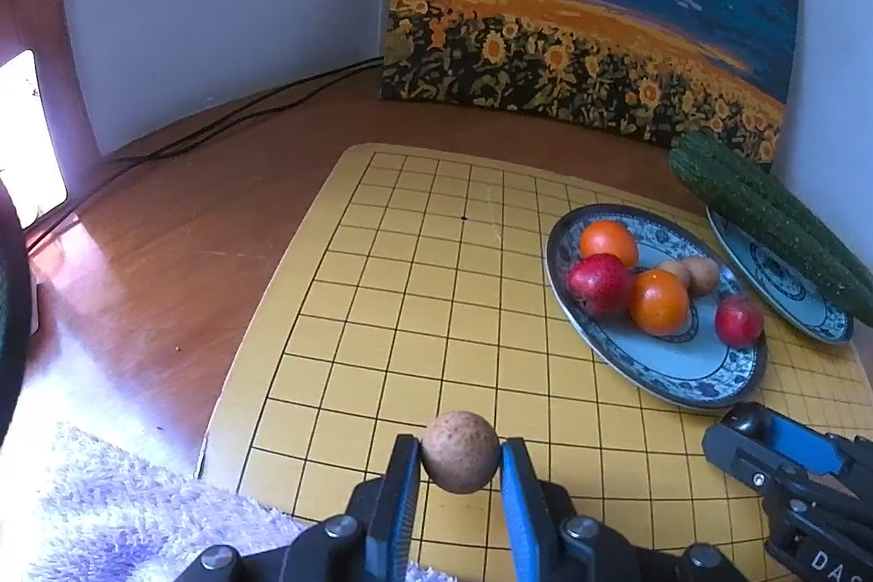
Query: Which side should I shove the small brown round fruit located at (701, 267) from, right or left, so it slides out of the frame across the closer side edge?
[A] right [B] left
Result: B
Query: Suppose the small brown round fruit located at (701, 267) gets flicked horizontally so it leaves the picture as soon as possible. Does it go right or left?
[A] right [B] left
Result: A
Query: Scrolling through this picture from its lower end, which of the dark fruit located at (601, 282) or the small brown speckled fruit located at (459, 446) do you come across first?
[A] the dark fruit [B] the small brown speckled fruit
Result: B
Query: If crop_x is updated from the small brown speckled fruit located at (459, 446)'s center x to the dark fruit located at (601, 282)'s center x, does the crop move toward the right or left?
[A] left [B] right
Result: B
